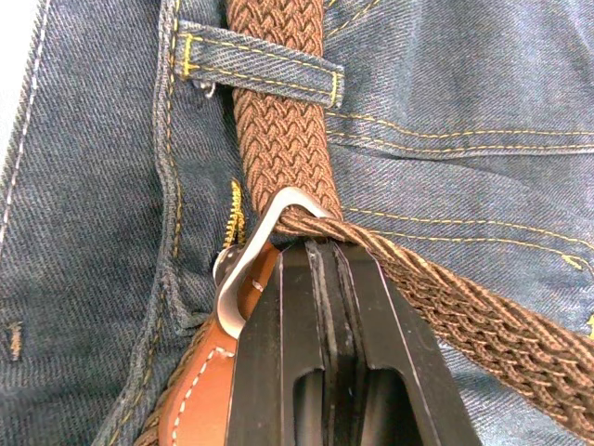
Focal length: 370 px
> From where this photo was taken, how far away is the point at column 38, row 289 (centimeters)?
About 8.5 cm.
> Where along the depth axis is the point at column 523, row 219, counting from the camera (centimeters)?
About 12.5 cm.
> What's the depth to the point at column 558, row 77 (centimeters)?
About 14.3 cm.
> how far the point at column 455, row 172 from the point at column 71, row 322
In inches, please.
About 4.7 in.
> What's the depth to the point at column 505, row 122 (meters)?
About 0.130 m.
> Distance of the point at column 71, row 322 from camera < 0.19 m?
Yes.
